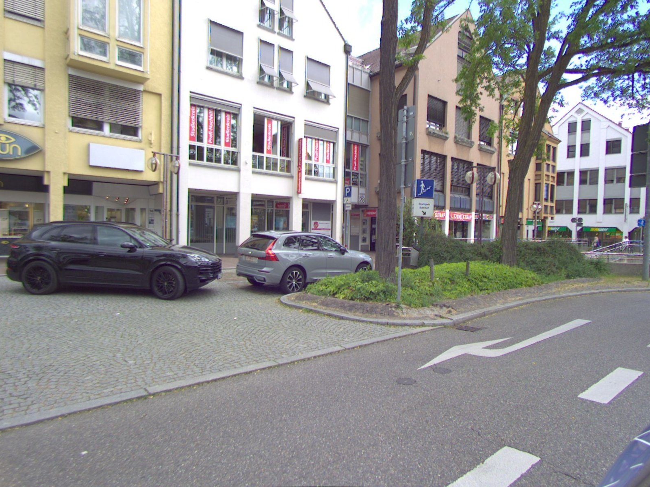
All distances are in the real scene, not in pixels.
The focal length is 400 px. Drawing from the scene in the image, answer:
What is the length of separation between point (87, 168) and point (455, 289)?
13.7 metres

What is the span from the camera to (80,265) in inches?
362

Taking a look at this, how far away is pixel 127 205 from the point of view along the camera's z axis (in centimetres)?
1882

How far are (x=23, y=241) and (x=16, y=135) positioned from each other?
655 centimetres

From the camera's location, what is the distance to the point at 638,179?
15333 mm

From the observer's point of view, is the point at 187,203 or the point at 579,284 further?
the point at 187,203

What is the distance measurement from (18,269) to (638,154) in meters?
20.2

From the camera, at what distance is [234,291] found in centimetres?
1085

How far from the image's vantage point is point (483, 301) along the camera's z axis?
873 cm

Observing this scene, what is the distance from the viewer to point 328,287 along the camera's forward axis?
30.5 feet

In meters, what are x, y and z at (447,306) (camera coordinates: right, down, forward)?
(2.46, 1.22, 8.08)

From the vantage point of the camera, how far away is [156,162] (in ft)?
46.6

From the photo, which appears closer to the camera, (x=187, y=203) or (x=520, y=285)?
(x=520, y=285)

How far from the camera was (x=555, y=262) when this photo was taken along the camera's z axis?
14798 mm

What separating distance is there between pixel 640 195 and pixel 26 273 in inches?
2143

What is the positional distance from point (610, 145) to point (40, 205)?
54082 millimetres

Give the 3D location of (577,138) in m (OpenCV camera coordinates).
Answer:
(30.25, -12.10, 48.32)

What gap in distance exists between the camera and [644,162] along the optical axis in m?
15.2

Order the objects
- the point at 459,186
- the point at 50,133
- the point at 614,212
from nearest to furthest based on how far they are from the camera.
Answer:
1. the point at 50,133
2. the point at 459,186
3. the point at 614,212

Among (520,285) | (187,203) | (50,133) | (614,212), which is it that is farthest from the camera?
(614,212)

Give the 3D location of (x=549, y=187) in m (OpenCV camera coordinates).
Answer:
(19.52, -4.71, 35.10)

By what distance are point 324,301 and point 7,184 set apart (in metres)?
14.3

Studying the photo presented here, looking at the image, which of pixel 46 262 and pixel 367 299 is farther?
pixel 46 262
